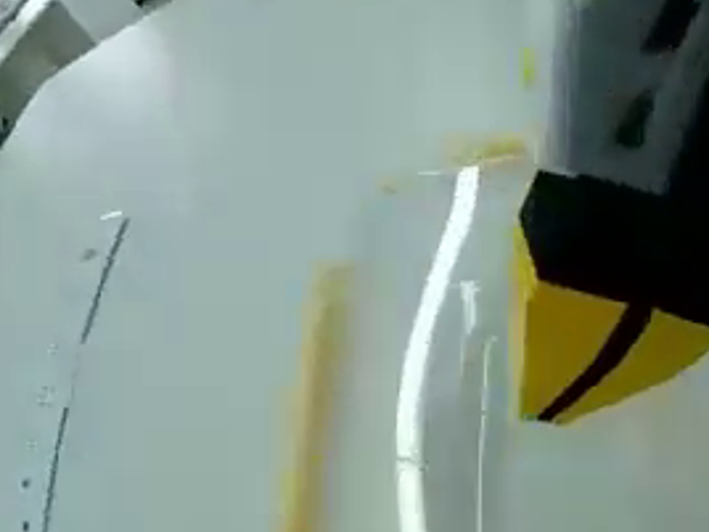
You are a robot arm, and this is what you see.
What is the depth value of the spot at column 530, row 239? Answer in inches. Round it. Number only.
4
Which is at a greater distance from the camera, the spot at column 54, row 297 or the spot at column 400, row 168?
spot at column 54, row 297
Please report the distance between the lens and the spot at column 533, row 395. Answer in inches. Round it. Number only.
5
How far away from the viewer does the spot at column 157, row 287 sit? Answer in inches. Round it. Number only.
15
Say the depth of the spot at column 609, row 501. Answer in inches. Round it. Number only.
7
Based on this photo, what's the distance between the spot at column 400, row 168 and the spot at column 533, row 395? Answer in inches. Round it. Number only.
9
